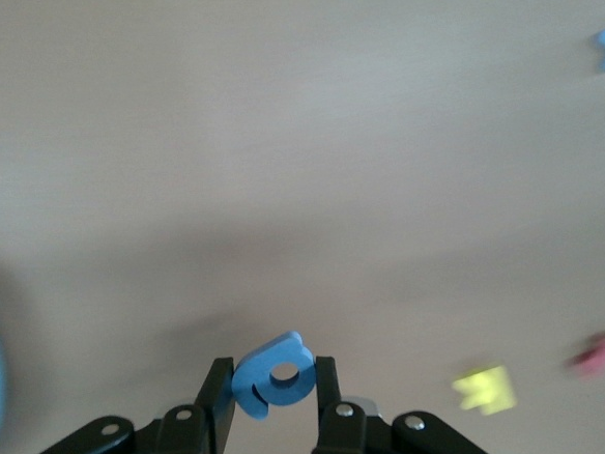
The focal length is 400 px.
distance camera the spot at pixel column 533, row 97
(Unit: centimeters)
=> 25.4 centimeters.
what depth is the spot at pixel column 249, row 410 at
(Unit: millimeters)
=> 154 millimeters.
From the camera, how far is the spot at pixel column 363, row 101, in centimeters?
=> 25.0 centimeters.
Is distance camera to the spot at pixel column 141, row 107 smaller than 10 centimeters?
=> No.
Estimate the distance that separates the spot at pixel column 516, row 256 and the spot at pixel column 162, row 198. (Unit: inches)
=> 9.3 inches.
